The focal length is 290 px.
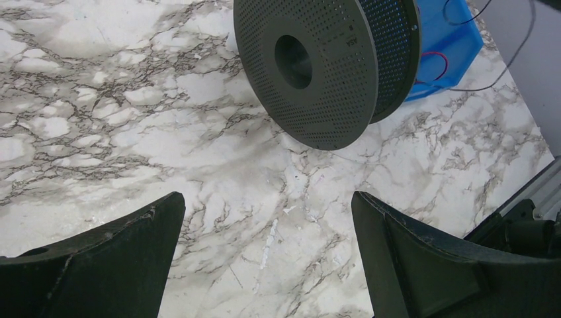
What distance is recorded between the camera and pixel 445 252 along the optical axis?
72 millimetres

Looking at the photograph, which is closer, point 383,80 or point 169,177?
point 383,80

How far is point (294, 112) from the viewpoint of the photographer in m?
0.33

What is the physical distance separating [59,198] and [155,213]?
0.760 ft

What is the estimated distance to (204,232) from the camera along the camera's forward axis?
1.042 feet

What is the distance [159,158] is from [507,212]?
0.59 meters

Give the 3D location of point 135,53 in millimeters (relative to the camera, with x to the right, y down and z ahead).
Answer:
(-172, -126, 331)

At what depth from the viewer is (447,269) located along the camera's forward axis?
0.217 ft

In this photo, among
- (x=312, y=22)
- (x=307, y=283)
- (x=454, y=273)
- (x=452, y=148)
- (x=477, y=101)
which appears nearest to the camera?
(x=454, y=273)

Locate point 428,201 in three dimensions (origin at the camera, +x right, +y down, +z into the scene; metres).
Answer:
(0.231, 0.063, 0.453)

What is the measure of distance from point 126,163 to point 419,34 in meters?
0.31

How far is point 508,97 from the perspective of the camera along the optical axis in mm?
604

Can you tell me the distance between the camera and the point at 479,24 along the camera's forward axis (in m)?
0.62

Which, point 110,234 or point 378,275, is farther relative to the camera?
point 378,275

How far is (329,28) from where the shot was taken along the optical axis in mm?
227

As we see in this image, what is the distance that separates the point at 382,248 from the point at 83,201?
29.3 cm

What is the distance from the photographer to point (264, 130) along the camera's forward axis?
372 mm

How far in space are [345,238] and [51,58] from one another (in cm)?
39.7

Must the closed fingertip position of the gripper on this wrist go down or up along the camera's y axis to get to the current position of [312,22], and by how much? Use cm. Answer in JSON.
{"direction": "up", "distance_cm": 13.6}

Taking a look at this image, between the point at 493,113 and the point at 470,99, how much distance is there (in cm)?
6.7

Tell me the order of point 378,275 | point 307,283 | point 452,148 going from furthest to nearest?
point 452,148 → point 307,283 → point 378,275

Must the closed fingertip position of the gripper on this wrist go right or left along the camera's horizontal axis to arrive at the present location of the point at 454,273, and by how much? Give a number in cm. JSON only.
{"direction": "right", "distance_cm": 4.6}

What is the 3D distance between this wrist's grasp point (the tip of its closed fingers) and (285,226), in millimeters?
215

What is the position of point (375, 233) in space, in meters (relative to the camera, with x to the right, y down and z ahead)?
(0.037, 0.029, 0.115)

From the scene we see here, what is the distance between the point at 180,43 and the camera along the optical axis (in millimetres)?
354

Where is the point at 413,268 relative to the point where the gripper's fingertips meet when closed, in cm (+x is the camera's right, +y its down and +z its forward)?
(4.5, 1.2, -6.5)

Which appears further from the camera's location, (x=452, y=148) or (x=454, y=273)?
(x=452, y=148)
